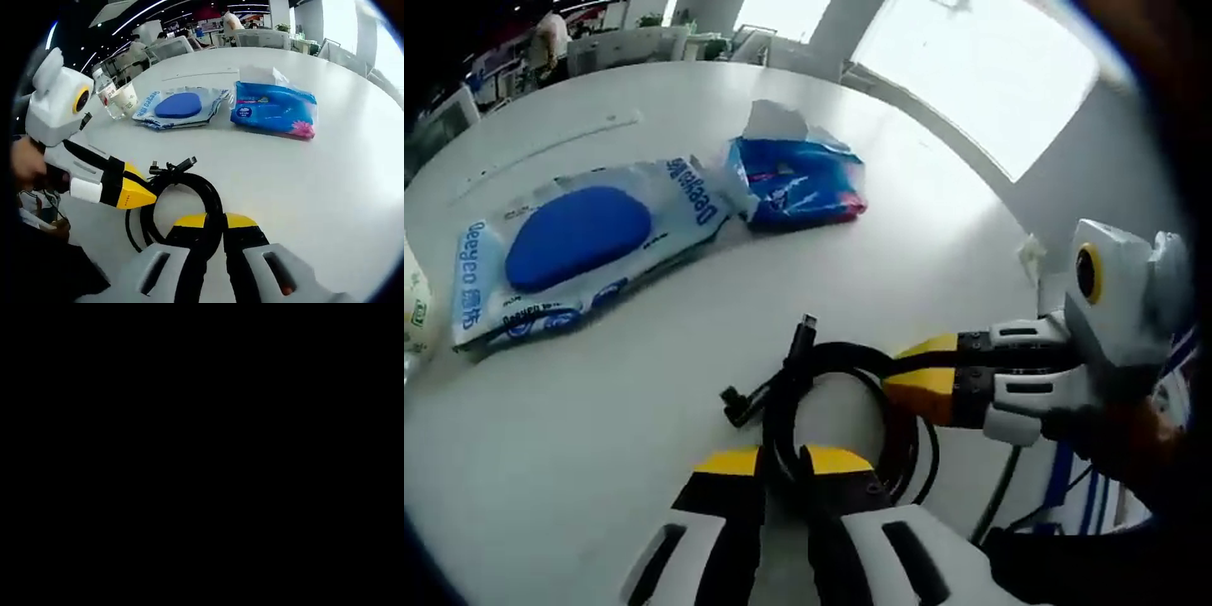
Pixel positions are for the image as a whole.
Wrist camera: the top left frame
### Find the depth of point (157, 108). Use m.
about 0.280 meters

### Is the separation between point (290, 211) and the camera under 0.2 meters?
yep

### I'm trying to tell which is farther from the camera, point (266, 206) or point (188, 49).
point (188, 49)

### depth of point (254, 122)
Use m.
about 0.191 meters

